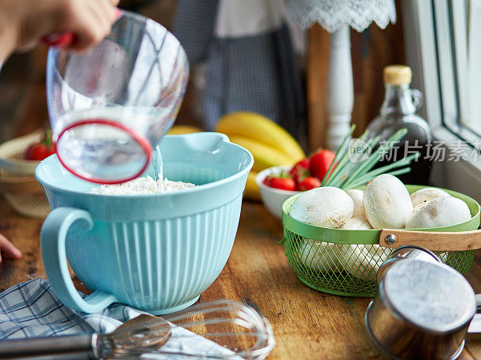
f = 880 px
Is the glass bottle with cork near <403, 119> at a shallower depth than the bunch of bananas near <255, 141>?
=> yes
I'd like the distance from the camera to the light blue mixing bowl near <146, 229>.
=> About 3.1 ft.
What's the as-the-crow-flies distance from the light blue mixing bowl near <146, 229> to the bunch of bananas near <255, 141>?
=> Looks like 1.9 ft.
Roughly how far is the glass measuring jug near <116, 99> from the green onion near <364, 167> in the actual scene?
=> roughly 1.5 ft
Camera-to-spot at pixel <464, 97> range?
=> Looks like 4.6 ft.
Which is farther out, the glass measuring jug near <116, 99> or the green onion near <364, 167>?
=> The green onion, it's more distant.
i need the depth for the spot at pixel <419, 269>
=> 3.0 ft or so.
Report the depth difference of the spot at pixel <239, 3> with respect to the spot at pixel <77, 112>.
=> Looks like 2.7 ft.
